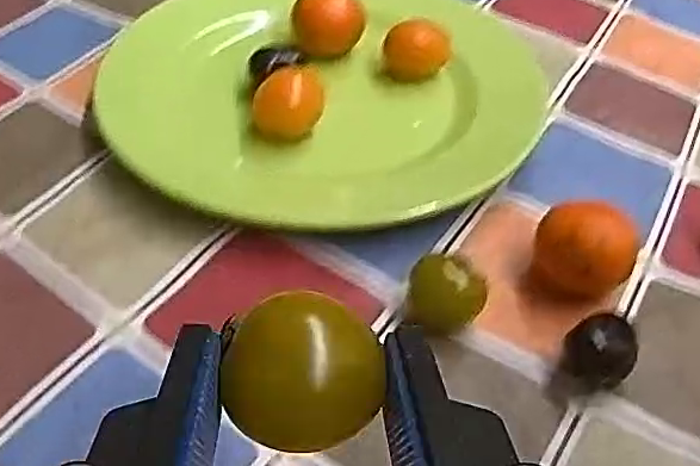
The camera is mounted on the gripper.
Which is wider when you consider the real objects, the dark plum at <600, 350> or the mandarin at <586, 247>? the mandarin
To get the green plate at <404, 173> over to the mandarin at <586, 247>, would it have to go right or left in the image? right
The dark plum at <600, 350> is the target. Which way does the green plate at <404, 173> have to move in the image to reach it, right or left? right
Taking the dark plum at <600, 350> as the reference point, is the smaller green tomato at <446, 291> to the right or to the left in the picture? left
